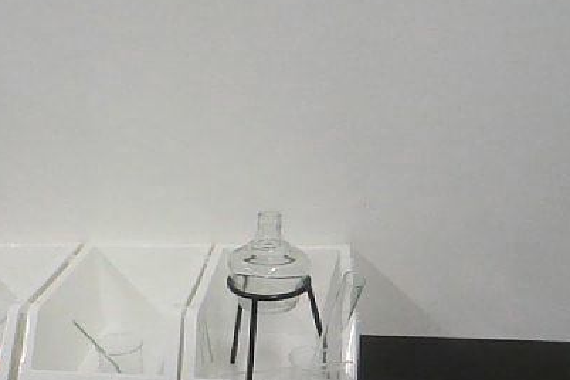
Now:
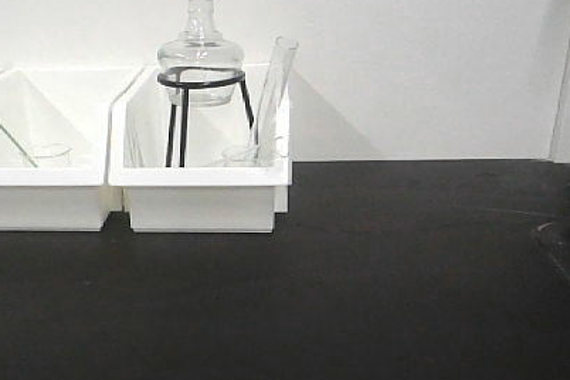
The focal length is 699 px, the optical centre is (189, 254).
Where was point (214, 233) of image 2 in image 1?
out of view
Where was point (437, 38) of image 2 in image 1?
[500, 229]
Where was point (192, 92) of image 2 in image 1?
[260, 302]
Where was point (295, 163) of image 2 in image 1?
[358, 338]
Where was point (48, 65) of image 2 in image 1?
[122, 241]
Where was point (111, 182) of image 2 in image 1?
out of view
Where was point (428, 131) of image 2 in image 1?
[493, 312]
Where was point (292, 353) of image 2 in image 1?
out of view
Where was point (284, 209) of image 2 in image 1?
out of view
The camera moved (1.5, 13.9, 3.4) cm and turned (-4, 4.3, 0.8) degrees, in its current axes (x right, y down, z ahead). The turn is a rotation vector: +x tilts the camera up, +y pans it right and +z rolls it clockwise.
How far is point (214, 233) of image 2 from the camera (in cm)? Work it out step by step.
In image 1: out of view, so can't triangulate
Depth by eye ≈ 61.6 cm
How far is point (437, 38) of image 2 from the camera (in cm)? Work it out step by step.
In image 1: (500, 229)
Lens distortion: small
Corrected for the turn = (500, 229) rotated by (4, -4.3, -0.8) degrees = (440, 178)
Disparity in y = 178 - 38 = 140 px
Pixels from centre = 178 - 254 = -76 px
Depth = (focal length · move down - pixels from centre · move ahead) / disparity = (699 · 13.9 - (-76) · 3.4) / 140 = (9716.1 - (-258.4)) / 140 = 9974.5 / 140 = 71.2 cm
